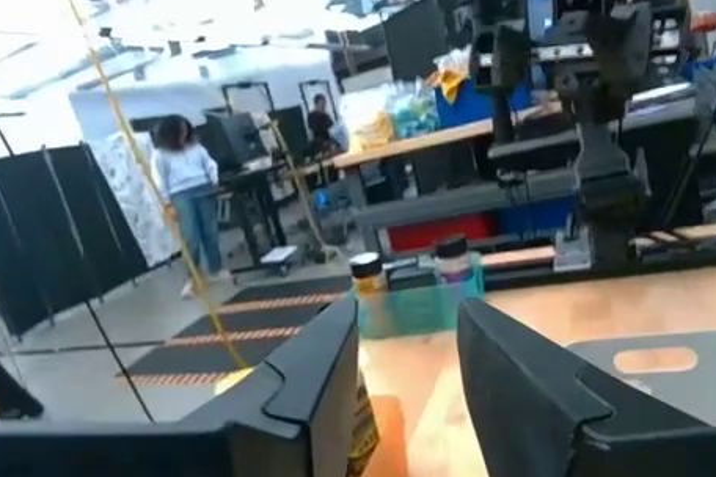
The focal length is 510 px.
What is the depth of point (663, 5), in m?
0.41
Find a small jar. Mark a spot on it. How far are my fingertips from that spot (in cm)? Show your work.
Where the fingertips would meet: pixel (410, 326), depth ≈ 11.0 cm
Small jar: pixel (451, 254), depth ≈ 70.1 cm
Ahead = object depth - fingertip depth = 70.1 - 11.0 = 59.1 cm
Right of the fingertips ≈ 11.0 cm
Down from the fingertips ≈ 0.5 cm
Straight-line distance = √(ahead² + right² + down²) = √(59.1² + 11.0² + 0.5²) = 60.1 cm
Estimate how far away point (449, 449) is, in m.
0.45
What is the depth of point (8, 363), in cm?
398.5
